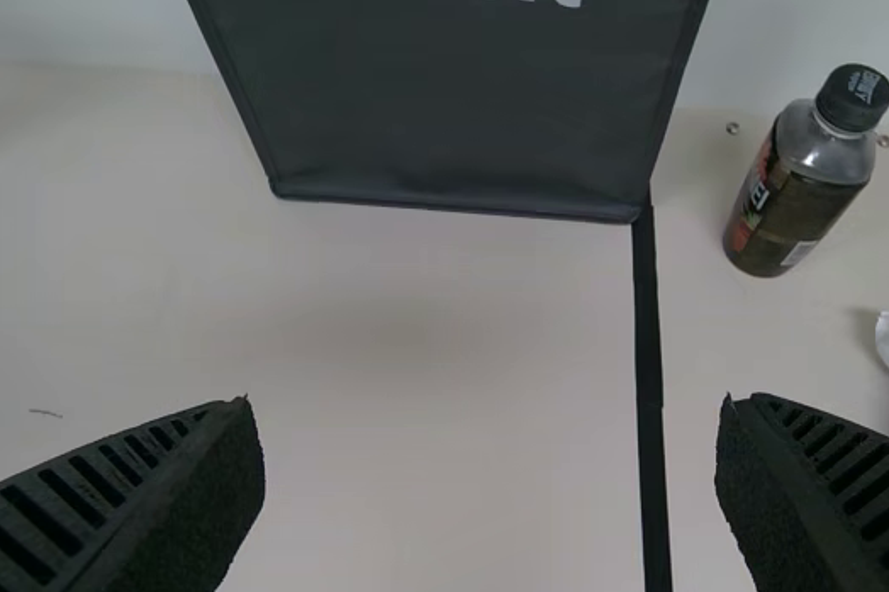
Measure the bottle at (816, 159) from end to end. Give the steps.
True size ≈ 16.5 cm
Edges: (757, 275), (865, 66)
Size in pixels = √((865 − 757)² + (275 − 66)²) = 235 px
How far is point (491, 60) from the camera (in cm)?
40.9
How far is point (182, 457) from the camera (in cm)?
9.3
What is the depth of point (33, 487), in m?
0.082
